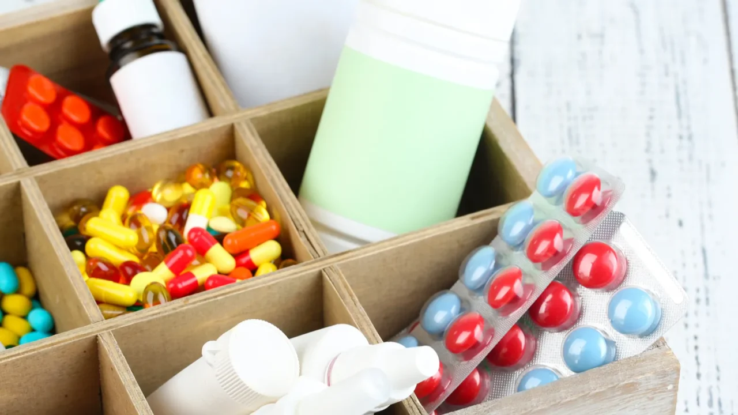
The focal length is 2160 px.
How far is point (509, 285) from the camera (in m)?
0.546
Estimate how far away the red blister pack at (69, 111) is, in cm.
60.8
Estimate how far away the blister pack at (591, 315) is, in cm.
54.4
